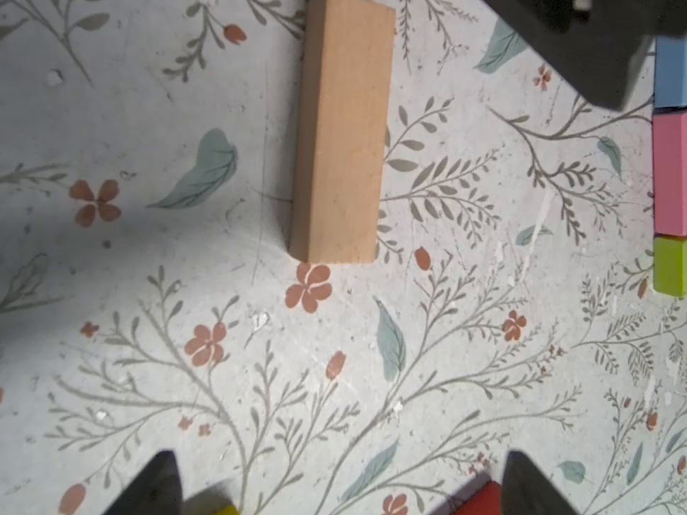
### farther from camera: the point at (373, 136) or the point at (570, 432)?
The point at (570, 432)

### Is the plain wood block at pixel (341, 125) less than 23 cm away from where the picture was taken?
Yes

### For my depth test, please say which of the point at (671, 353) and the point at (359, 12) is the farther object.
The point at (671, 353)

### Now find how far the point at (650, 266) is from the point at (223, 196). (Unit: cm)
Around 23.9 cm

### I want to know how far the plain wood block at pixel (341, 125) is from the point at (359, 12). (Unit: cm)
Around 3.2 cm

### how far away is the point at (368, 249) from the camera in this shot
(Unit: cm)
Around 14.9 cm

### how far the point at (671, 353) from the point at (373, 136)
(Unit: cm)
Around 25.2 cm

